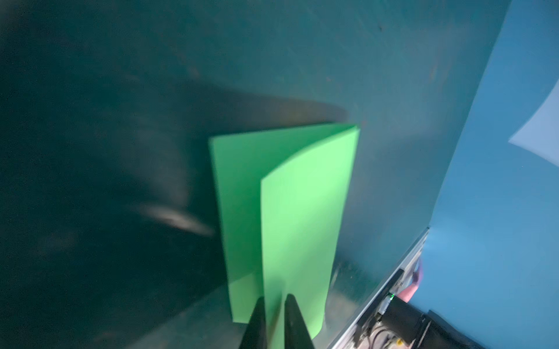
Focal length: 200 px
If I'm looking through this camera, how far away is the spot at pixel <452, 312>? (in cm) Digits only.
57.4

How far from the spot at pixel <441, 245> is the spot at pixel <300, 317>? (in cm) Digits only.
65.5

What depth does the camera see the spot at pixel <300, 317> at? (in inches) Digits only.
3.0

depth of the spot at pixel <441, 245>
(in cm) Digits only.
54.0

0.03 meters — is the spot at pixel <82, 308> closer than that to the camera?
no

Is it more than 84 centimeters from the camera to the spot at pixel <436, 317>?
no

